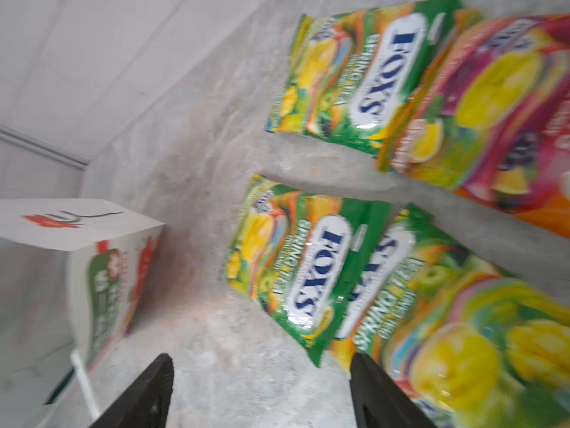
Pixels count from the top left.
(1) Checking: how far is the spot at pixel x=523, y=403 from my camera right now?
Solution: 11.2cm.
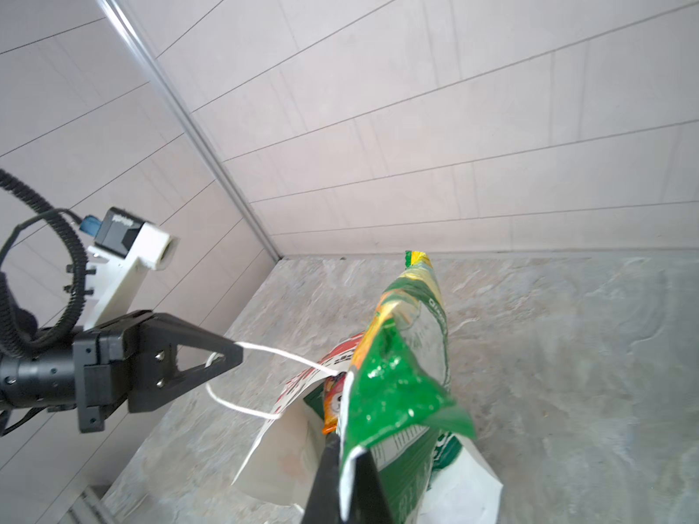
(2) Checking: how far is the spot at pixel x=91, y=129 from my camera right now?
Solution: 66.1cm.
